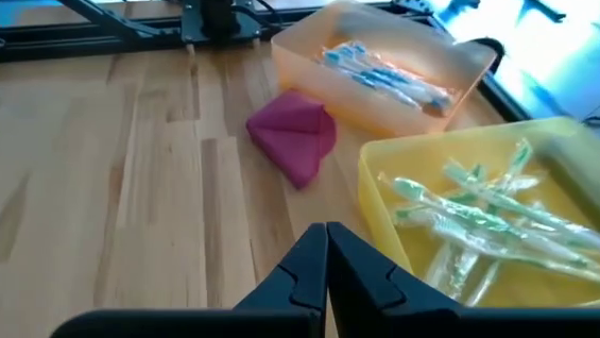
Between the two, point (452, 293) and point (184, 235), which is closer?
point (452, 293)

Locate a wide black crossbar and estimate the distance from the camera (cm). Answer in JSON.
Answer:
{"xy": [195, 335], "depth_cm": 3.4}

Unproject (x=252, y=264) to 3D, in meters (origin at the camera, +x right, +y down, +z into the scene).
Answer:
(-0.045, 0.090, 0.321)

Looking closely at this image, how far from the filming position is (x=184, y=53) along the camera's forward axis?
1.801 feet

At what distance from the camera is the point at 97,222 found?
343mm

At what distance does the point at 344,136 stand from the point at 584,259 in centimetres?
26.9

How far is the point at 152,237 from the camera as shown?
0.335 meters

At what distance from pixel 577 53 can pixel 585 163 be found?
2702mm

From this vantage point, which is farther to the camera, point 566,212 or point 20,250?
point 566,212

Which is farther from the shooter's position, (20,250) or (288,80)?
(288,80)

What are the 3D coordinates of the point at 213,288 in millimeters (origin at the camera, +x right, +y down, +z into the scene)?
(-77, 107, 304)

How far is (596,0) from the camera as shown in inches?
115.37

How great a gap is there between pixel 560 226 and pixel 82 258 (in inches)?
17.03

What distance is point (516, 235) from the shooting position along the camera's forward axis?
12.02 inches

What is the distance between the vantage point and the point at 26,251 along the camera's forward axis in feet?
1.046

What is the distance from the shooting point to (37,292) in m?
0.294

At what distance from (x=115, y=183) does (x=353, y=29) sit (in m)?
0.425

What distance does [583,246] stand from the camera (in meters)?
0.295
